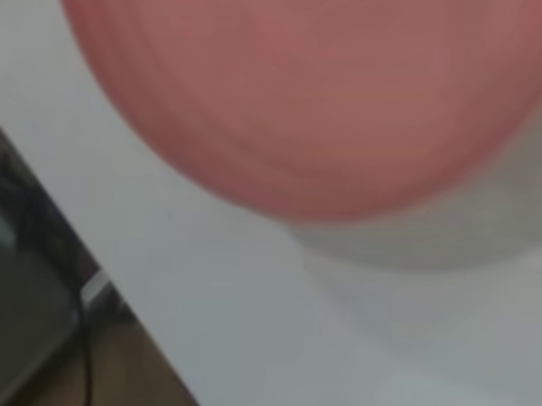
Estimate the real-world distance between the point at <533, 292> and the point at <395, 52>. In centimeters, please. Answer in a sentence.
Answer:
The distance from the point at <533, 292> to the point at <395, 52> is 9.9 cm.
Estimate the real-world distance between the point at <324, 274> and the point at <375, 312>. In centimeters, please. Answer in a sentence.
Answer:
The distance from the point at <324, 274> to the point at <375, 312> is 2.6 cm.
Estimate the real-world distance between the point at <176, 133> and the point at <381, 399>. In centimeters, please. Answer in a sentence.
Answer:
The distance from the point at <176, 133> to the point at <381, 399> is 12.2 cm.
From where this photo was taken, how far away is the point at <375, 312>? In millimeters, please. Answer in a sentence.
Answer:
The camera is separated from the point at <375, 312> by 446 mm.
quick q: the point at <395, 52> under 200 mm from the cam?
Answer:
nope
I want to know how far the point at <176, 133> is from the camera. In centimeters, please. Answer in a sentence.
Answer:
Looking through the camera, the point at <176, 133> is about 42.2 cm away.
